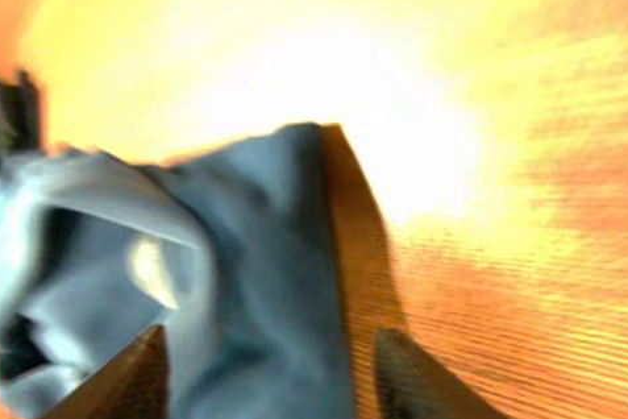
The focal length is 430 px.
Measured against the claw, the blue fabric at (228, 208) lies left.
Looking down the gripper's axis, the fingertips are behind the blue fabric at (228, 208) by 7.3 centimetres.
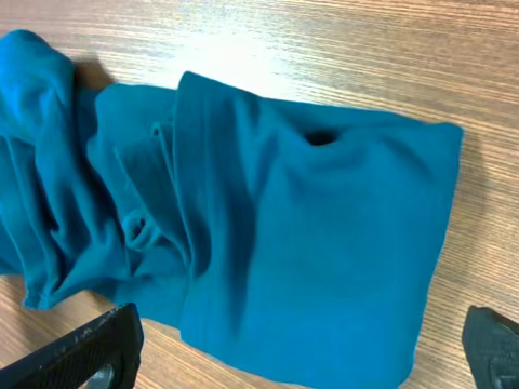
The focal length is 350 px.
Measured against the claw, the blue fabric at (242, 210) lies left.
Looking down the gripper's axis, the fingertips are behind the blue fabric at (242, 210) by 12.3 centimetres.
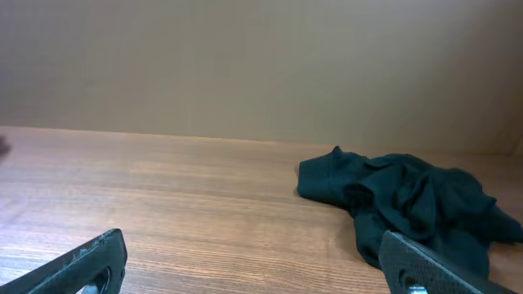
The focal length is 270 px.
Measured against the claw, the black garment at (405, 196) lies right.
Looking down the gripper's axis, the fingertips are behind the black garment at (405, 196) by 22.2 centimetres.
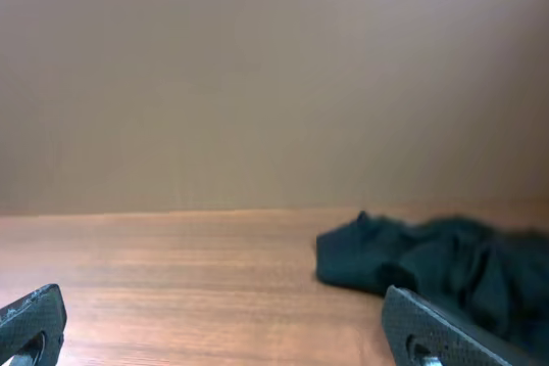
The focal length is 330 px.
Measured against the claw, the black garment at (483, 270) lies right.
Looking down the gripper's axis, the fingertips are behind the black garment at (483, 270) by 19.0 centimetres.
